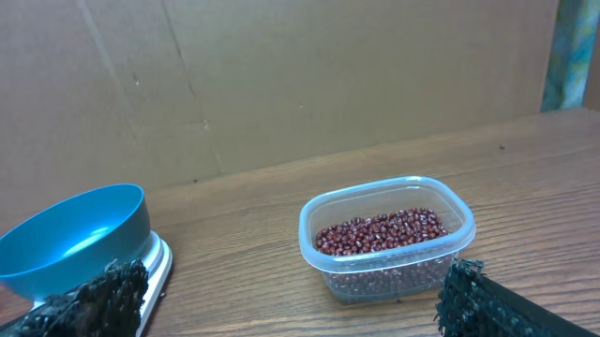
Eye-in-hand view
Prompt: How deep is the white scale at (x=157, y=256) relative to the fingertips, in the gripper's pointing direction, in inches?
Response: 8.8 in

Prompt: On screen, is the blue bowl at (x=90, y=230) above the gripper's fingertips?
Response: yes

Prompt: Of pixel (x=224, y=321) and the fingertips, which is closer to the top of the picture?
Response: the fingertips

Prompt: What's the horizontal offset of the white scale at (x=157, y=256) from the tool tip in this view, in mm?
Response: 176 mm left

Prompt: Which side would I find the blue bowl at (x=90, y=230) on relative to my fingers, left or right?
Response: left

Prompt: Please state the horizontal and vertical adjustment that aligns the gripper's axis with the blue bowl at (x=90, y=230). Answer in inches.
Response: 11.4 in left and 7.3 in down

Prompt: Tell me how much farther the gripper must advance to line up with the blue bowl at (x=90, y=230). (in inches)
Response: 10.7 in

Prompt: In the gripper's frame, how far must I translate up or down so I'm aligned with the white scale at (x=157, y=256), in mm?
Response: 185 mm down

